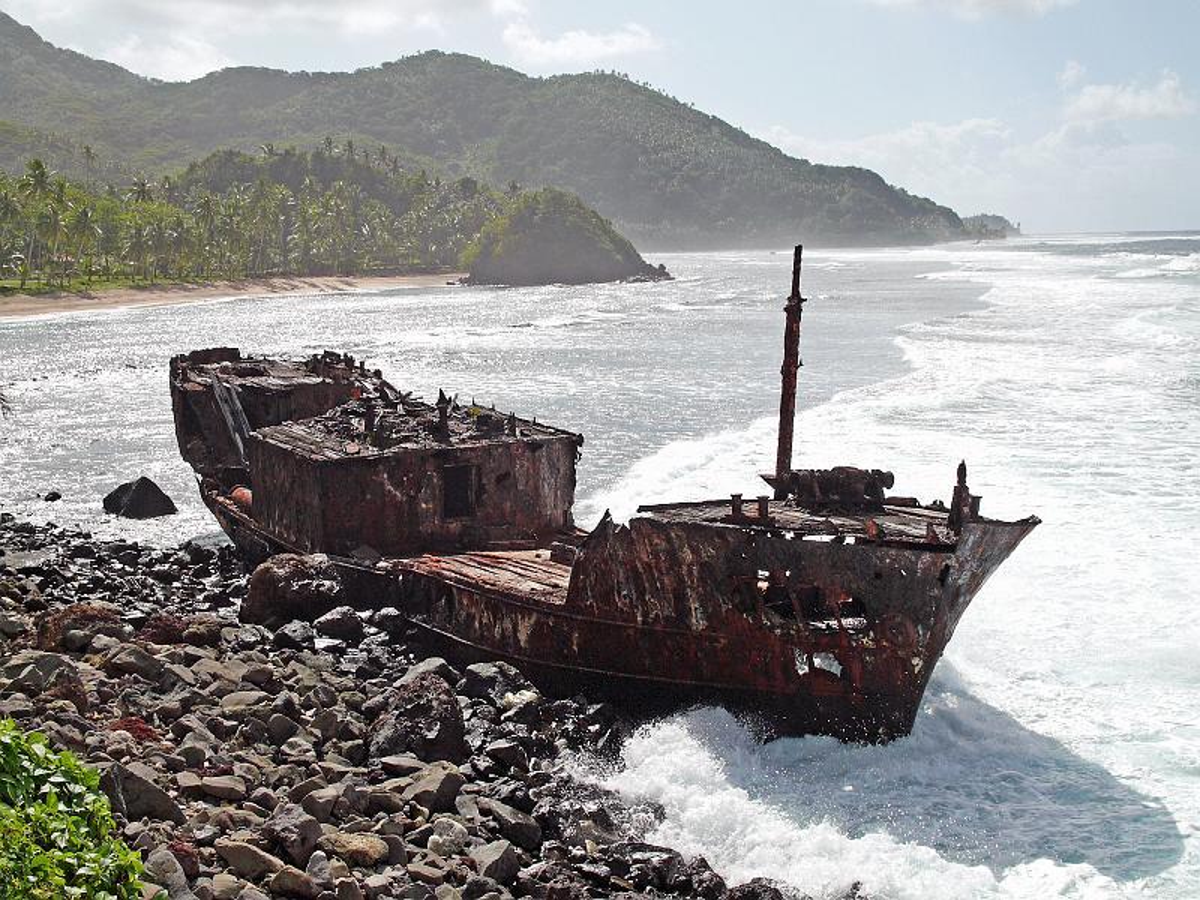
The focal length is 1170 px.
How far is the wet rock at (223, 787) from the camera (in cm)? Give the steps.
Edges: (201, 788), (247, 788)
Physical size ~ 39.5 cm
Apparent size = 247 - 201 = 46 px
Depth = focal length * physical size / apparent size = 1170 * 39.5 / 46 = 1004.7 cm
